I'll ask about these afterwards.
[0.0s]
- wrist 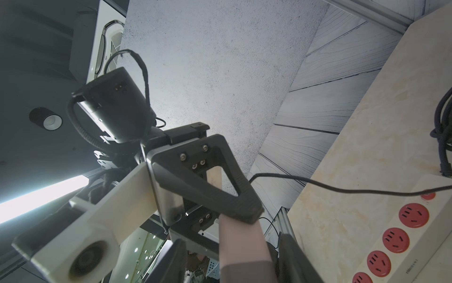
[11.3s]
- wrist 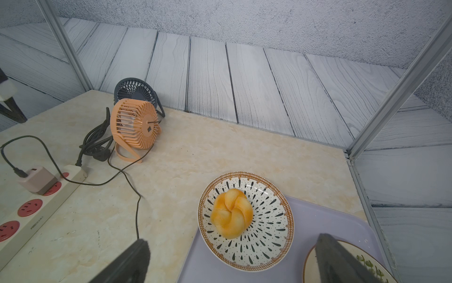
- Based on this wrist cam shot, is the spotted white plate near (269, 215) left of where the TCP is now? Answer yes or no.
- No.
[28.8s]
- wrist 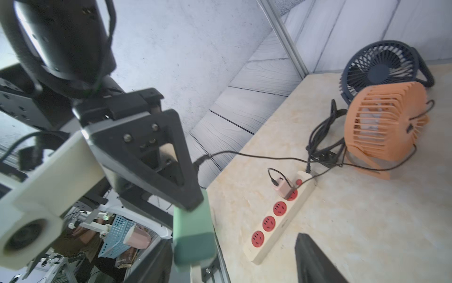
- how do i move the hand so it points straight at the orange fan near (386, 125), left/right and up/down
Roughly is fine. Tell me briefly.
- Move 26 centimeters right and 1 centimeter up.
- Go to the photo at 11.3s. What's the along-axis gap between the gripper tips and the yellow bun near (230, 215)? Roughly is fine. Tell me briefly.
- Around 17 centimeters forward.
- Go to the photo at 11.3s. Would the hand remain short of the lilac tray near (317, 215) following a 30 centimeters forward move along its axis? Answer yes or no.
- No.
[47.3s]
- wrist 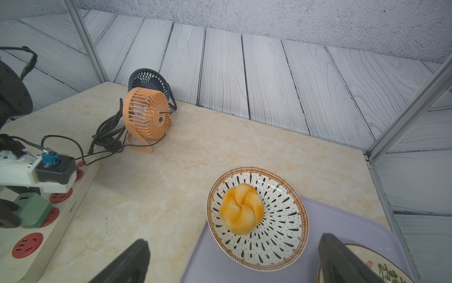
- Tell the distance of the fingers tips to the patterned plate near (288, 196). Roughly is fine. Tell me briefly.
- approx 28 centimeters
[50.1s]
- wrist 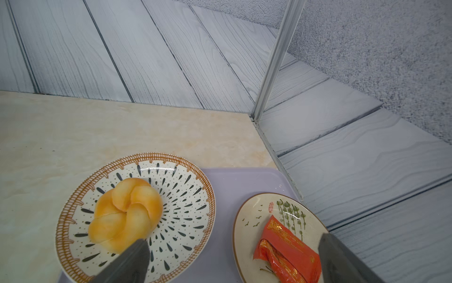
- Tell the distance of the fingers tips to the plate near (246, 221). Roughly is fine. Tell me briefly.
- Something like 19 centimeters.
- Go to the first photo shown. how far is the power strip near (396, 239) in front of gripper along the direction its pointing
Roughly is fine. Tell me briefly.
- 10 centimeters along the approach axis.
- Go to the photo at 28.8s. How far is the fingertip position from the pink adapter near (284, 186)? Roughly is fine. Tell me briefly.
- About 32 centimeters straight-line.
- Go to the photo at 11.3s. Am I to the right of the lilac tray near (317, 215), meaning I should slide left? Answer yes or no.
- No.
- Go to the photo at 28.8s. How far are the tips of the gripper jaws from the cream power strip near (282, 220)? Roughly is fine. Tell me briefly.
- My estimate: 33 centimeters.
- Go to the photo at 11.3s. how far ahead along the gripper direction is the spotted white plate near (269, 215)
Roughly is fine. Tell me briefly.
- Looks like 19 centimeters.
